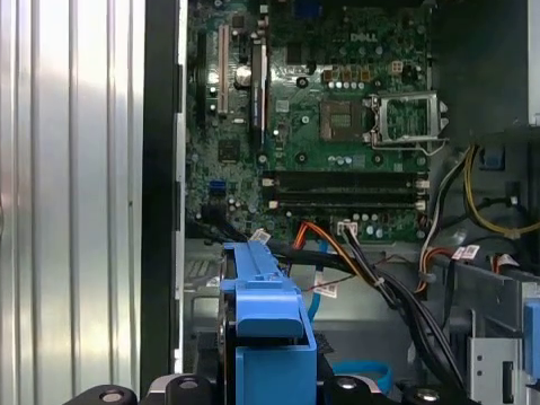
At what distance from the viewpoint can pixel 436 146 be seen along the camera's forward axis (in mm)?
452

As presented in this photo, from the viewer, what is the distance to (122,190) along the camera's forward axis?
17.62 inches

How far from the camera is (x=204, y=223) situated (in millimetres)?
421

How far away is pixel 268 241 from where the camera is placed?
0.380 meters

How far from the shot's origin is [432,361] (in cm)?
35.9

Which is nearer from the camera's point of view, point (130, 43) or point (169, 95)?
point (169, 95)

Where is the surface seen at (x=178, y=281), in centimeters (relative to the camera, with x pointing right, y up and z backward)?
(-6.0, -5.1, -29.0)

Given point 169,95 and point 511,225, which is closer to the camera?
point 169,95

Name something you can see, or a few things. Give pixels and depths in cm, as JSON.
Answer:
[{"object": "disk", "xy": [270, 359], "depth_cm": 12.1}]

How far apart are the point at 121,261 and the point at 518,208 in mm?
404

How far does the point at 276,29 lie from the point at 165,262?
271 mm

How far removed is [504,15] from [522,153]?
177 mm

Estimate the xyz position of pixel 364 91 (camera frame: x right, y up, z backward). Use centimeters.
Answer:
(9.3, 10.9, -44.5)

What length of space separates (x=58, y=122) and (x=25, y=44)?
8.9cm

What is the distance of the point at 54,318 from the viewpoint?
44.5 centimetres

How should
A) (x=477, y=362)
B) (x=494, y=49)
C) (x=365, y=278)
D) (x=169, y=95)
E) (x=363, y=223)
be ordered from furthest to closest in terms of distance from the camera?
(x=363, y=223), (x=365, y=278), (x=494, y=49), (x=477, y=362), (x=169, y=95)

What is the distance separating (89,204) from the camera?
445 mm

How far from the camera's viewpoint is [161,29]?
27.6cm
